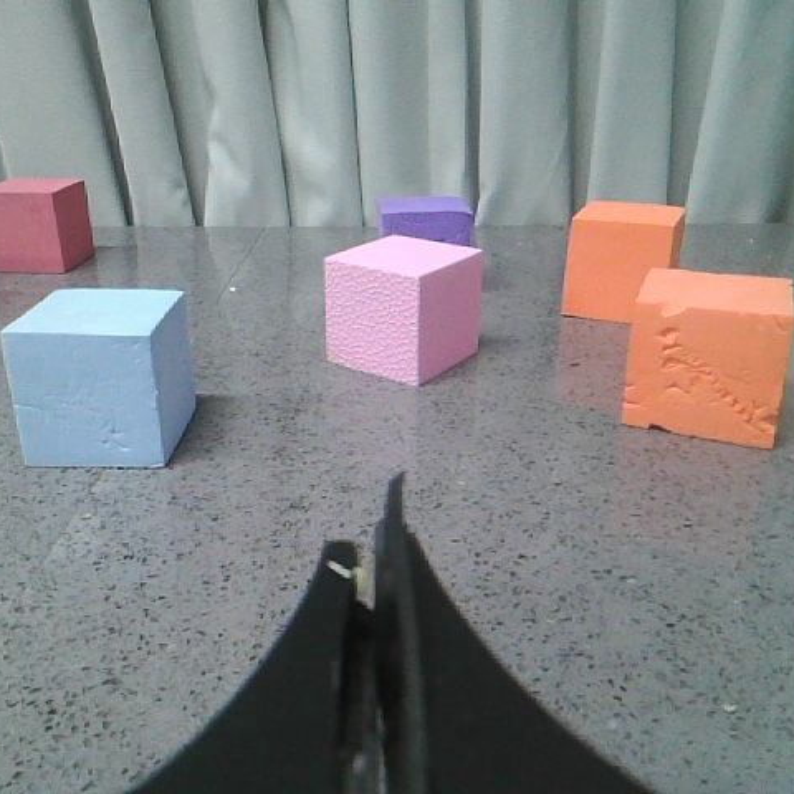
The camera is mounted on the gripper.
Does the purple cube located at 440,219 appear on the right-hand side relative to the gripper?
Yes.
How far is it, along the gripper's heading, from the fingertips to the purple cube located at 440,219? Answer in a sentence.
The purple cube located at 440,219 is 43.8 centimetres ahead.
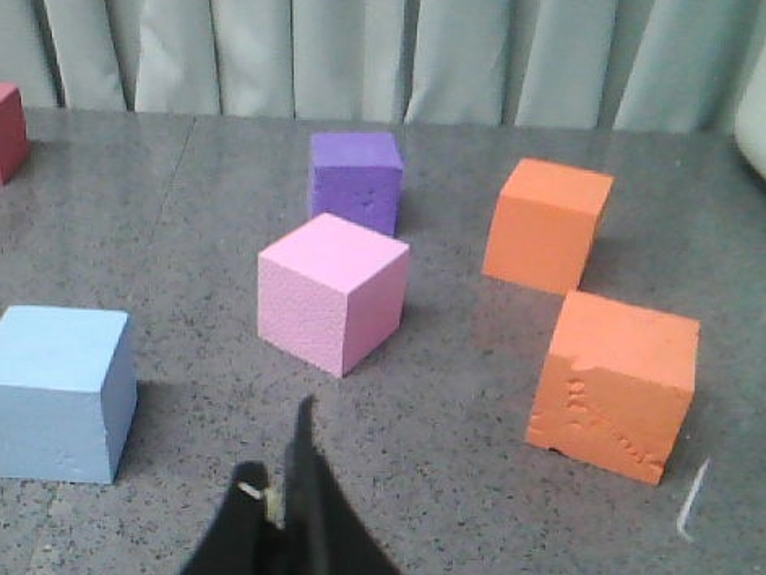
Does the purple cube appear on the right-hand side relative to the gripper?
Yes.
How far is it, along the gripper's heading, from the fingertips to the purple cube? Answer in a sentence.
The purple cube is 42.9 centimetres ahead.
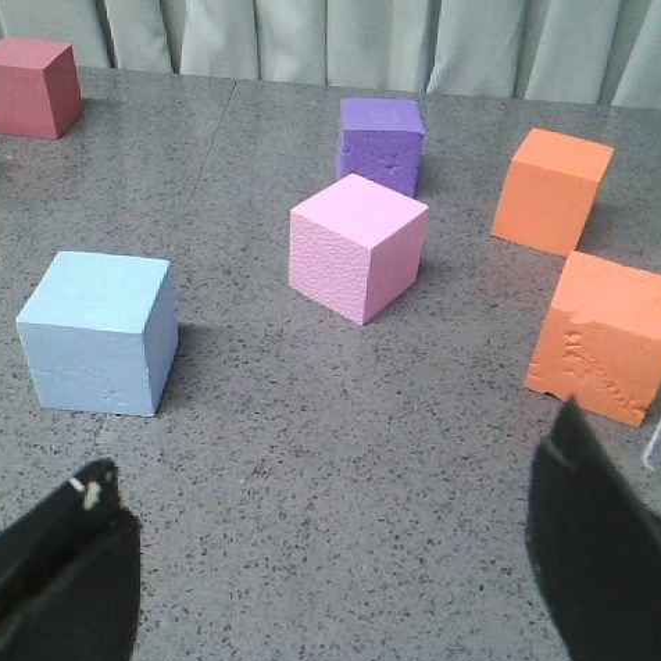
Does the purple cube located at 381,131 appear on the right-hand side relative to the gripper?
Yes.
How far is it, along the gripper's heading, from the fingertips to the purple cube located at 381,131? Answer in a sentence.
The purple cube located at 381,131 is 41.5 centimetres ahead.
